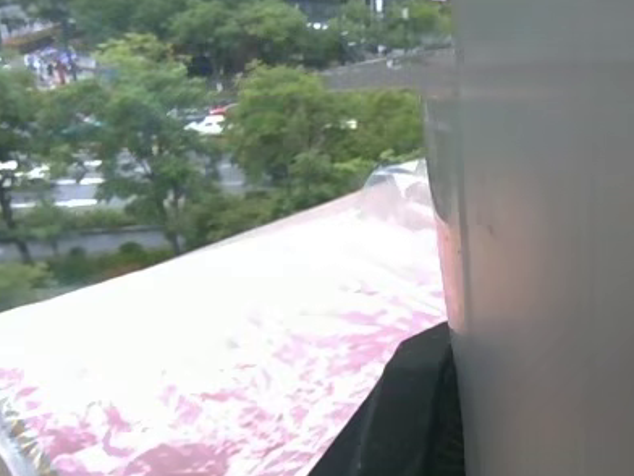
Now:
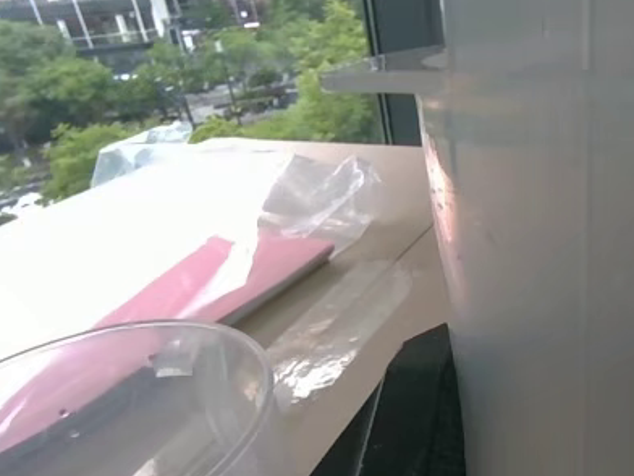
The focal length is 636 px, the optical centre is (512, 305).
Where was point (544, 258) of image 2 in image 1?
moved
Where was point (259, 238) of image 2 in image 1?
hidden
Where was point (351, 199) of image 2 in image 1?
hidden
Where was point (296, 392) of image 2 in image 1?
out of view
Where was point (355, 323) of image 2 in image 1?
hidden
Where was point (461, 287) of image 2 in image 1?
moved
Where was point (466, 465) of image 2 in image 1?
on the gripper
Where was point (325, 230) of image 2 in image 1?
hidden
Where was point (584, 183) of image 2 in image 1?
moved
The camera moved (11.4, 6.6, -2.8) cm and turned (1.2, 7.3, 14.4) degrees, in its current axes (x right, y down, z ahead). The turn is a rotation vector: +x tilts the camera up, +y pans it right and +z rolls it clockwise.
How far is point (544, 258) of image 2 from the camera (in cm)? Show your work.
Same point in image 1: it moved, so can't triangulate
Estimated depth ≈ 6.7 cm
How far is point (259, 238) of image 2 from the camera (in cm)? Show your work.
Same point in image 1: hidden, so can't triangulate
Estimated depth ≈ 46.1 cm
